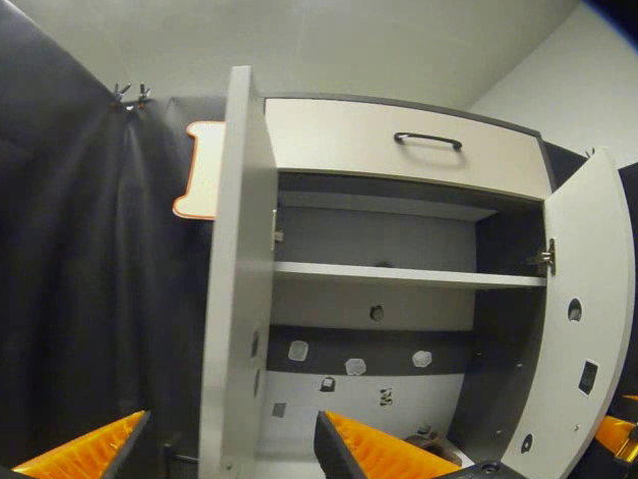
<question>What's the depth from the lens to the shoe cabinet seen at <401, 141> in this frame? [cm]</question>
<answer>~47.8 cm</answer>
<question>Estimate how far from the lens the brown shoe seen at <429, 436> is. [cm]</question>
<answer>~54.8 cm</answer>
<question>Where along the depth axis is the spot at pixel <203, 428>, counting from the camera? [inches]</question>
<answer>~6.2 in</answer>
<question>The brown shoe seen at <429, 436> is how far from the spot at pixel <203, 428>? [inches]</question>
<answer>~23.9 in</answer>
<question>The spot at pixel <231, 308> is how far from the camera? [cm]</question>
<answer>~17.6 cm</answer>
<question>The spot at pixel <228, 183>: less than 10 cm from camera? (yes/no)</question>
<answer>No</answer>
